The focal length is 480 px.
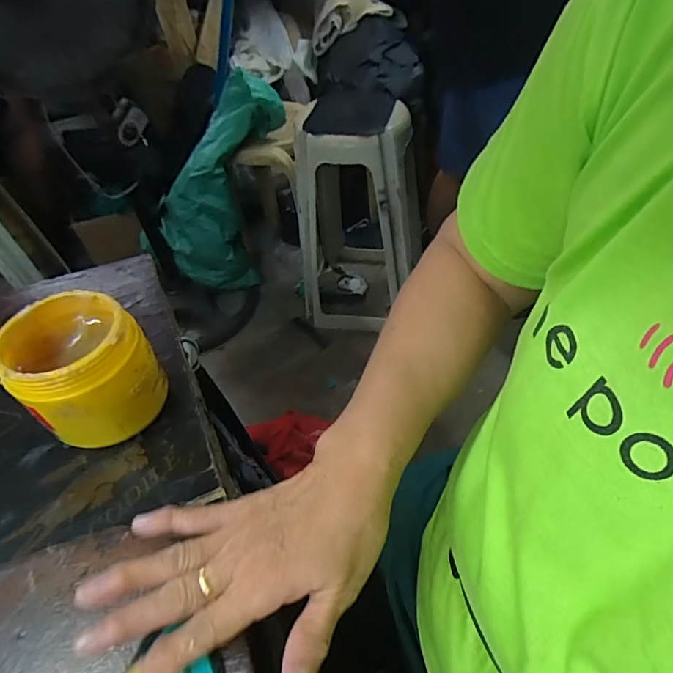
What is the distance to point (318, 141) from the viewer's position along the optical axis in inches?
46.10

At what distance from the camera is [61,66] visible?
1626 millimetres

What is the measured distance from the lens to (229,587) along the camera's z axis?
0.24 meters

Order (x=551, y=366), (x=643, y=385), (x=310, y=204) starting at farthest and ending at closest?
(x=310, y=204)
(x=551, y=366)
(x=643, y=385)

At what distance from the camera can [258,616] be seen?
235mm

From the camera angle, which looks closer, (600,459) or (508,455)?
(600,459)

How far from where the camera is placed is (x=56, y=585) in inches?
11.46

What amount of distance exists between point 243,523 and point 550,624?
170mm

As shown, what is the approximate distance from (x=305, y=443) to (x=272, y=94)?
0.92 meters

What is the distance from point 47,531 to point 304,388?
1027mm

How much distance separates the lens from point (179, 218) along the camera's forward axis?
146.9 centimetres

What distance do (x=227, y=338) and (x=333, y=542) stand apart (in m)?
1.40

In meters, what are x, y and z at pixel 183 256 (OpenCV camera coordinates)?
(-0.449, -0.219, 1.536)

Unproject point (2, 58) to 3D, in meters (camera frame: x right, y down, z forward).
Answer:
(-0.917, -0.747, 1.566)

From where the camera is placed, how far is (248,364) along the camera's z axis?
57.52 inches

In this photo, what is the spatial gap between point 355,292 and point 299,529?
4.587 ft

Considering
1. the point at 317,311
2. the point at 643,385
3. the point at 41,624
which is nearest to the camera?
the point at 643,385

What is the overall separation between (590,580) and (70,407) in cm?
33.9

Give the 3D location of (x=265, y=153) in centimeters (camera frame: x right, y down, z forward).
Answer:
(-18.7, -48.6, 144.3)

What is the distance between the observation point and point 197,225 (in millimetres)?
1475

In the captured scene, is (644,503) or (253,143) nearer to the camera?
(644,503)

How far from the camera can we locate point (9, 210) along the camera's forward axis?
5.794 ft
